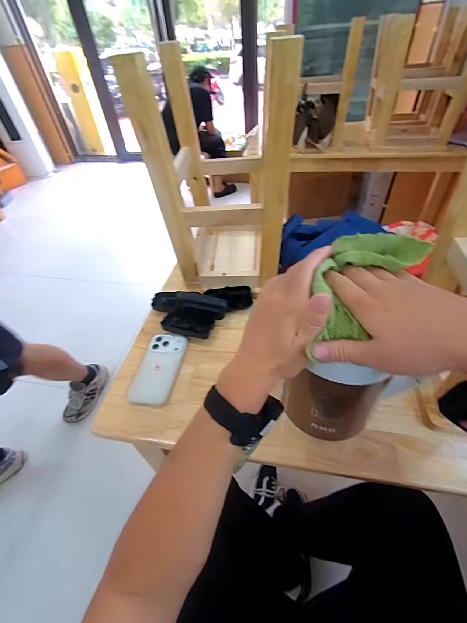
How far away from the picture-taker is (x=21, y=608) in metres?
0.946

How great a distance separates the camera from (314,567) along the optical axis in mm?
827

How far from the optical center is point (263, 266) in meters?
0.617

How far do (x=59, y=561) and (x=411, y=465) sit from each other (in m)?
1.300

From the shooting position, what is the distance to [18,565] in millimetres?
992

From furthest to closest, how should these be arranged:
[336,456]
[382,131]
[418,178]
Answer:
[418,178] → [382,131] → [336,456]

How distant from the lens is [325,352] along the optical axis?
0.922 ft

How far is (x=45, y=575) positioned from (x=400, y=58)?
7.305 ft

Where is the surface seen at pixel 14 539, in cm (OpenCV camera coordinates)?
(-77.8, 80.8, 102.9)

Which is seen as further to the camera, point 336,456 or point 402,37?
point 402,37

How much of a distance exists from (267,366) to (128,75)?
0.437 metres

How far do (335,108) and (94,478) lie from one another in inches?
74.50

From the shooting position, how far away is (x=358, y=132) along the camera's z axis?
1627 millimetres

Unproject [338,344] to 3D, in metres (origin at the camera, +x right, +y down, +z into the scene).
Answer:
(0.102, 0.032, 0.279)

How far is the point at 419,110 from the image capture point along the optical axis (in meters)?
1.504

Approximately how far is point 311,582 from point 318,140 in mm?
1598

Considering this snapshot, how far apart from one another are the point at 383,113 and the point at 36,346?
162.3 centimetres

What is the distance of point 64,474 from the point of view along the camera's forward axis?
1184 millimetres

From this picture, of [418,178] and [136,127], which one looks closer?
[136,127]

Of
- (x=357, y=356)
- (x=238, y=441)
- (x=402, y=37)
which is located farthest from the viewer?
(x=402, y=37)

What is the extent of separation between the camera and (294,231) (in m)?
0.733

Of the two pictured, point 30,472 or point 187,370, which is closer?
point 187,370

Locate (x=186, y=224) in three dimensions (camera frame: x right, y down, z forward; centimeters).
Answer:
(-9.2, -17.2, 56.9)
